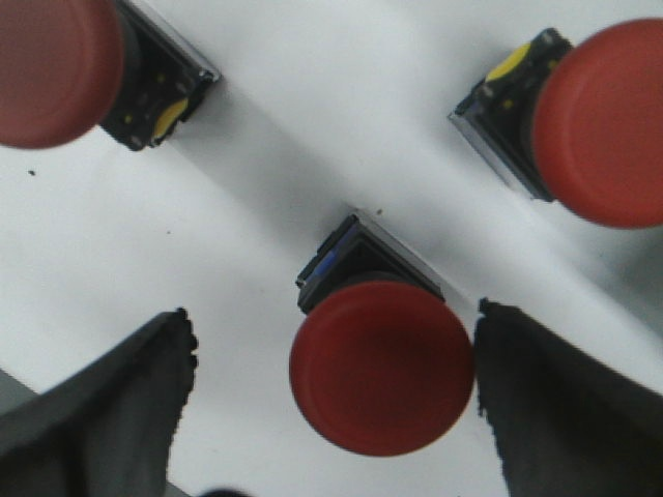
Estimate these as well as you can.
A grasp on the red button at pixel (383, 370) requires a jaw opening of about 3.8 cm.
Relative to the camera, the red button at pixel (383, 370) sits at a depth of 10.3 cm.
